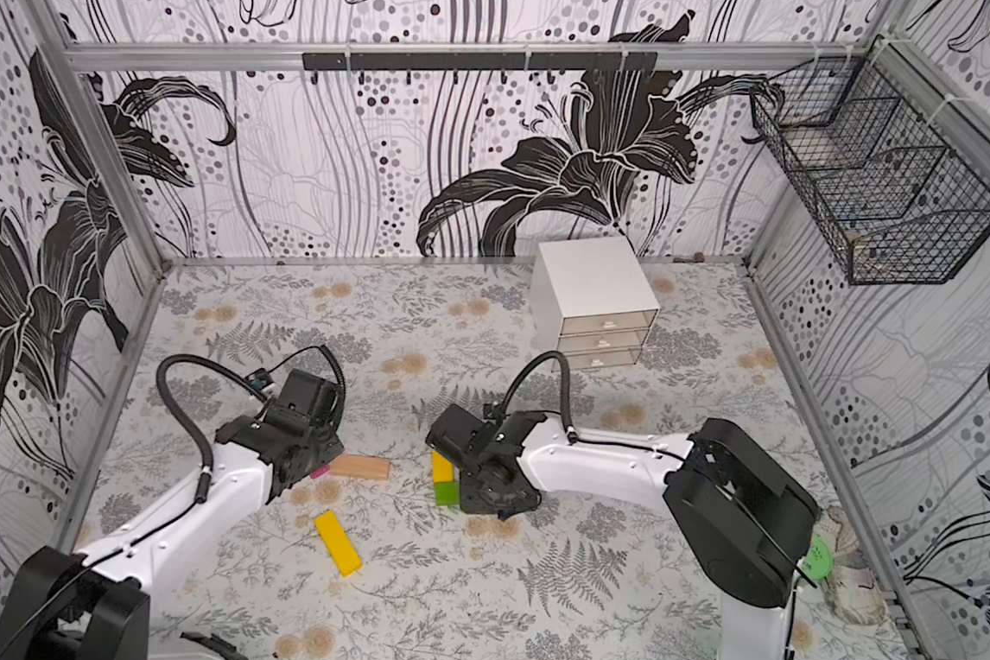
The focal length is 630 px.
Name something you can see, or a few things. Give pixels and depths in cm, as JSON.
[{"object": "white mini drawer cabinet", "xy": [595, 307], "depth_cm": 98.0}]
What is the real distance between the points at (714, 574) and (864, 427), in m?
0.639
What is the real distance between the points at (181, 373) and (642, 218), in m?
0.889
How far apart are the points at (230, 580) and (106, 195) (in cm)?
68.3
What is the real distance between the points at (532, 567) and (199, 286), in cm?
77.9
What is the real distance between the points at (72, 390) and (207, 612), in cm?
42.0
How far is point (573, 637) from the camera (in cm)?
80.8
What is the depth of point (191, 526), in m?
0.504
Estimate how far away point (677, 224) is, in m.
1.220
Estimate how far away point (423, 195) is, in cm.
116.9
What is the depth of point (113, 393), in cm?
110.7
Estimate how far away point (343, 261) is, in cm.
127.8
